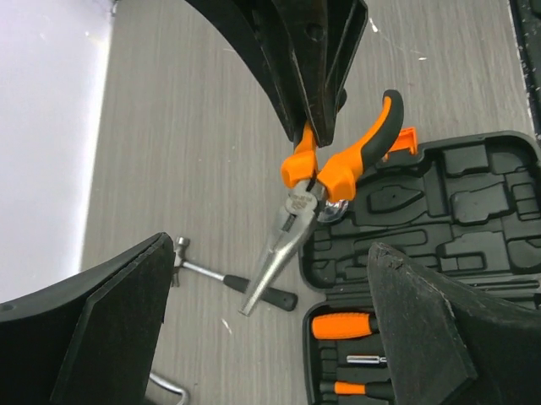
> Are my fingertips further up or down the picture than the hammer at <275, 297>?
The fingertips are further up in the picture.
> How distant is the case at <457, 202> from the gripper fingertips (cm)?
About 28.3 centimetres.
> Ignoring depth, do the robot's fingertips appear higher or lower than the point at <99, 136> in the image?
The robot's fingertips are lower in the image.
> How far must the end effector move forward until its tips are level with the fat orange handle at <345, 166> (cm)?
That'd be 4.8 centimetres.
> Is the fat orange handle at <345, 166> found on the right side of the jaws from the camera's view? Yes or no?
yes
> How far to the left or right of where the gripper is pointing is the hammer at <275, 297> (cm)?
Looks like 0.2 centimetres right.
